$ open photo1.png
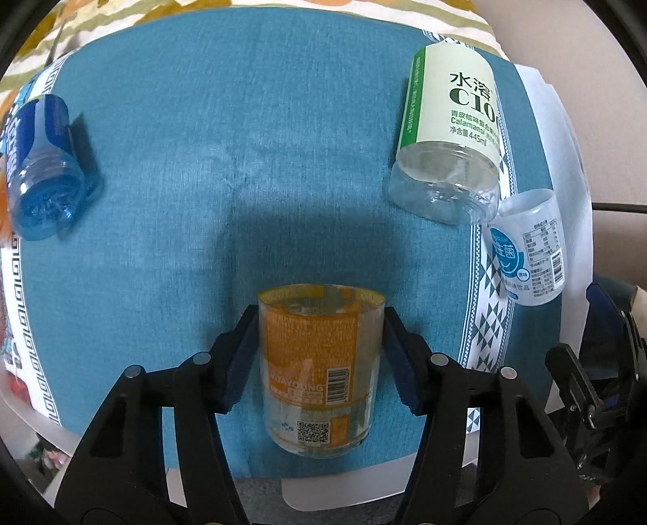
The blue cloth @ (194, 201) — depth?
0.131 meters.

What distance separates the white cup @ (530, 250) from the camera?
0.119 meters.

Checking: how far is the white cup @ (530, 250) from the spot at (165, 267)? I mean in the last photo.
0.231 meters.

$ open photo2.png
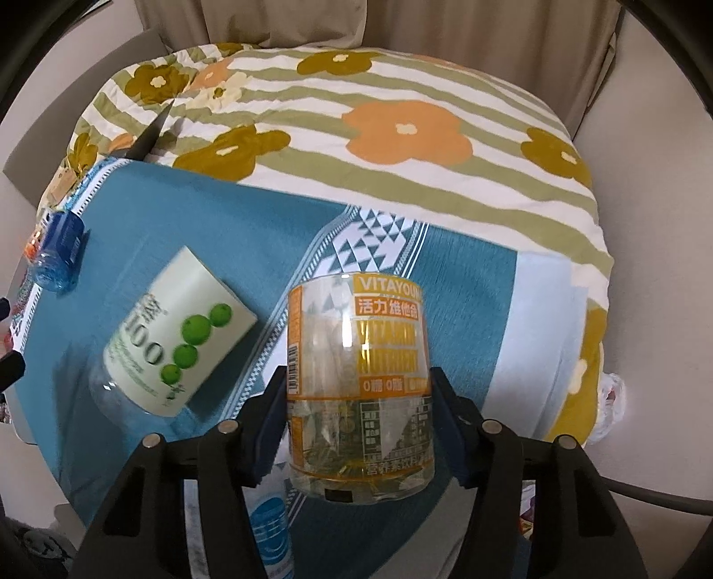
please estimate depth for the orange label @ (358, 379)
0.084 meters.

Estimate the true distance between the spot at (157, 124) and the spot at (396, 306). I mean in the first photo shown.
0.201 meters.

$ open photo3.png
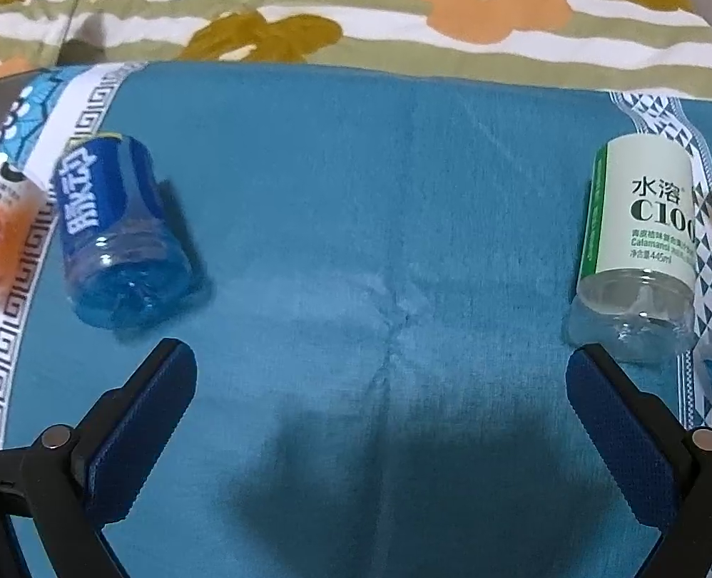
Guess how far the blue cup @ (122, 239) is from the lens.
0.174 meters.

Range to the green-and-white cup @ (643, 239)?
0.161 meters.

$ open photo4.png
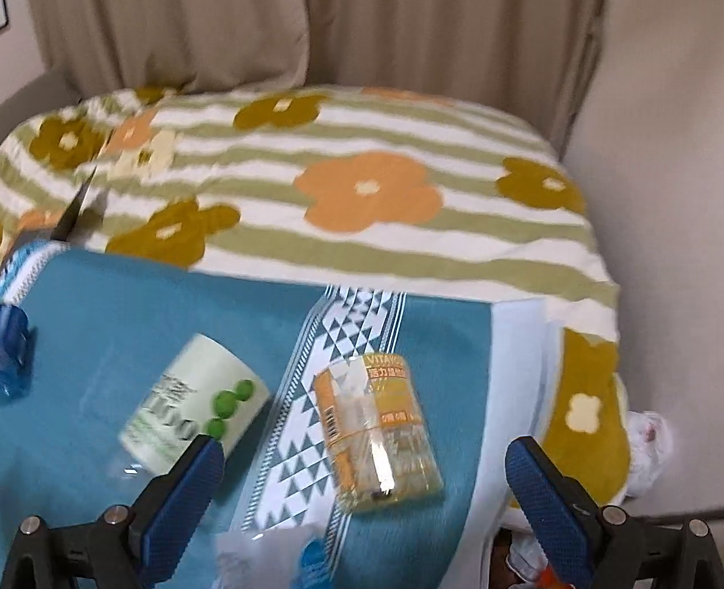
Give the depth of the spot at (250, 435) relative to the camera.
0.210 meters.

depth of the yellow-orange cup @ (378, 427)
0.163 meters.

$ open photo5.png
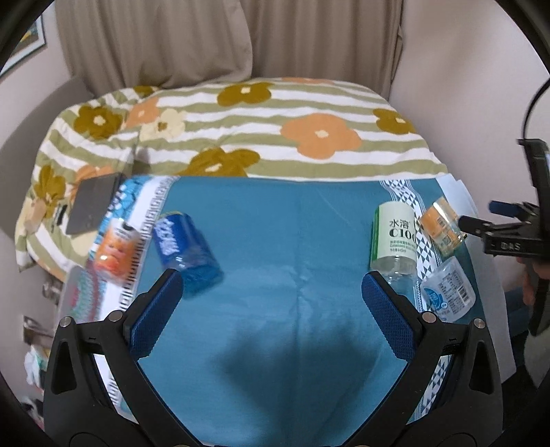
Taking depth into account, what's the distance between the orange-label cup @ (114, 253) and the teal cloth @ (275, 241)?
0.223 meters.

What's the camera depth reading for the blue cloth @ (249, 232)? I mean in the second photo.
0.193 meters.

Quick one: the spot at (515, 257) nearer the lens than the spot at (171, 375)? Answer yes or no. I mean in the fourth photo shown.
No.

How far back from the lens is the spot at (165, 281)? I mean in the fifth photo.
0.090 meters.

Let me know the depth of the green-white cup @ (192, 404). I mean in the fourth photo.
0.163 meters.

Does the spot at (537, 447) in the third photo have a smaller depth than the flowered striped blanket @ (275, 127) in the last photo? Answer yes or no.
Yes.

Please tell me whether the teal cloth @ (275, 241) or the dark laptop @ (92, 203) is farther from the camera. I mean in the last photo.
The dark laptop.

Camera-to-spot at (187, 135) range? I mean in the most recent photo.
0.750 meters.

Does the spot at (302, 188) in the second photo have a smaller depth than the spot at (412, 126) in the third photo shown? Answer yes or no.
No.

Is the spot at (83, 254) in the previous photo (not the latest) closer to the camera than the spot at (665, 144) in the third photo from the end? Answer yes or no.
No.

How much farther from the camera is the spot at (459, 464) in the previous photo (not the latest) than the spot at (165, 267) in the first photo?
0.065 meters.

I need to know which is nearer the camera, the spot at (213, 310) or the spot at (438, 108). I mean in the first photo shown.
The spot at (438, 108).

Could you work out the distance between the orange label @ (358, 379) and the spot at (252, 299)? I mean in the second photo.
0.116 meters.

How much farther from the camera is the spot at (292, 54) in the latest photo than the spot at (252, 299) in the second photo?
0.831 meters.

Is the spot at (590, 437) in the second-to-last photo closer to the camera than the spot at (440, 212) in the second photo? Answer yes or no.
Yes.

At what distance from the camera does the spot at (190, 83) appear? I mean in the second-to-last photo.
1.194 meters.

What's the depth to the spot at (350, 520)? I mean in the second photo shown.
0.113 meters.

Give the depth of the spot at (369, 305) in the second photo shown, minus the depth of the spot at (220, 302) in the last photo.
-0.145 meters.

